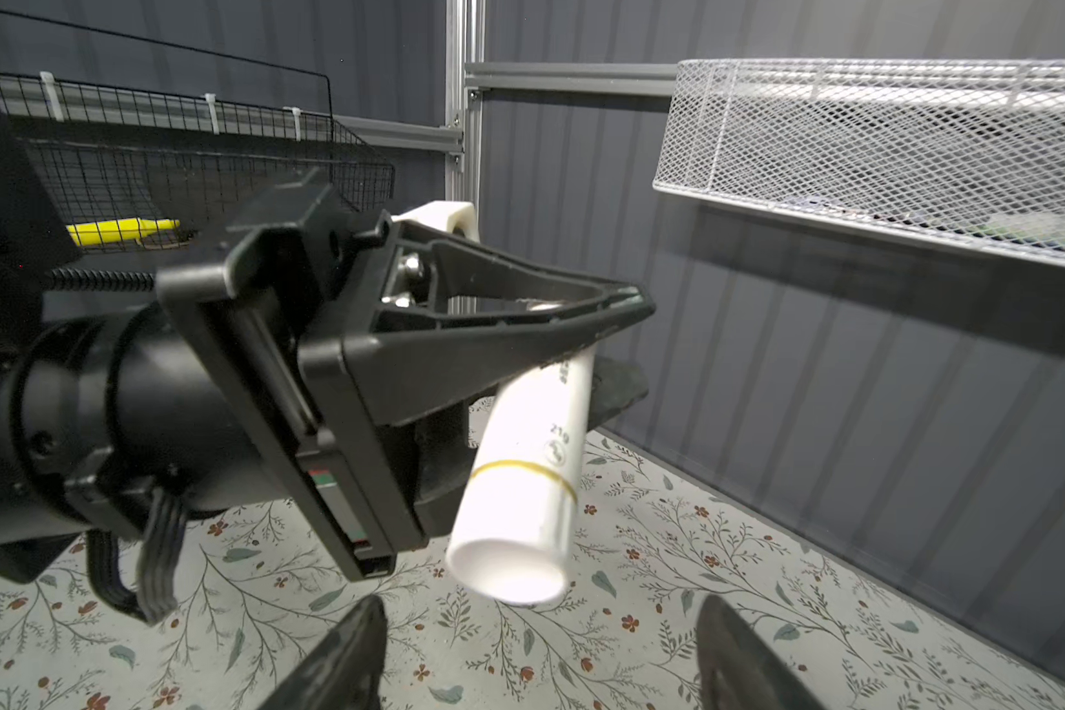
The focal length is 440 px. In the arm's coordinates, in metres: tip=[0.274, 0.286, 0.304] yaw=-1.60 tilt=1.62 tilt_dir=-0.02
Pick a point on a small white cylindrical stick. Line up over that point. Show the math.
Small white cylindrical stick: pixel (524, 489)
Spot straight below the gripper: (539, 618)
Error right in the image ~ -0.006 m
Error up in the image ~ 0.004 m
Image right, in the arm's axes = (cos(yaw), sin(yaw)) = (cos(-1.60), sin(-1.60)) = (-0.029, -1.000)
Image up, in the arm's axes = (-sin(yaw), cos(yaw)) = (1.000, -0.029)
Move = error right * image right + error up * image up = -0.006 * (-0.029, -1.000) + 0.004 * (1.000, -0.029) = (0.004, 0.006) m
Target = tip + move = (0.274, 0.286) + (0.004, 0.006) = (0.278, 0.292) m
Distance to move = sqrt(0.004**2 + 0.006**2) = 0.007 m
Lined up before the move (within 0.02 m)? 0.007 < 0.02, so yes
